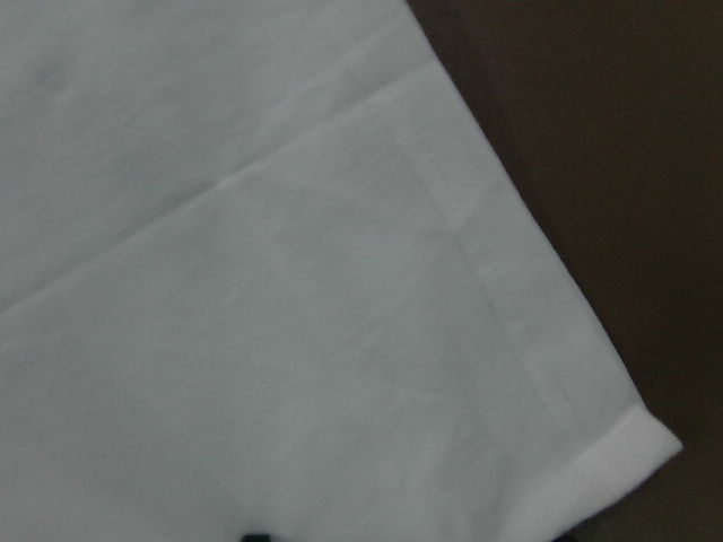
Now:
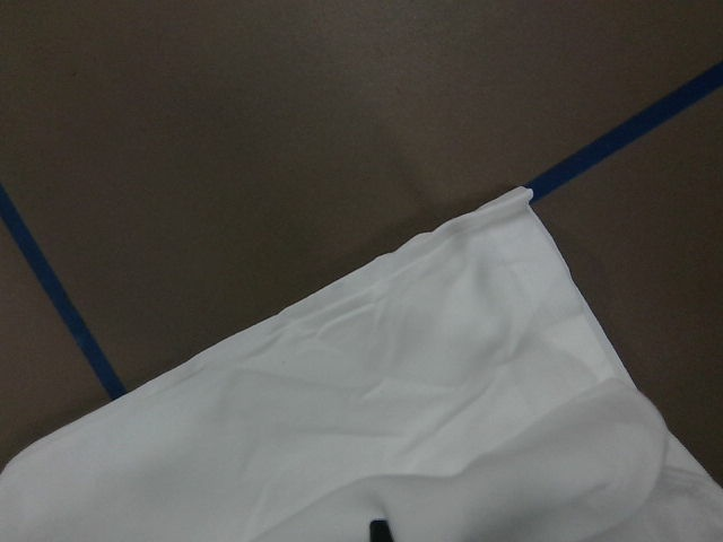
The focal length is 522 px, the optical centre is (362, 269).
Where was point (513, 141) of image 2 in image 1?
out of view
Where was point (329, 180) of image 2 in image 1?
out of view
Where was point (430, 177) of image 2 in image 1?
out of view
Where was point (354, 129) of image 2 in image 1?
out of view
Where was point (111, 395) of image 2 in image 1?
out of view
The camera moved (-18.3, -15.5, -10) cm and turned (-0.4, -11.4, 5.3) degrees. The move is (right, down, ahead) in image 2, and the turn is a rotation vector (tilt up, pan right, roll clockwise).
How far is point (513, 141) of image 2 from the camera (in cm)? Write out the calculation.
In image 1: out of view, so can't triangulate
Depth ≈ 25.4 cm
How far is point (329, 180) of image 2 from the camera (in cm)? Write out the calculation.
In image 1: out of view, so can't triangulate
Depth ≈ 26.4 cm
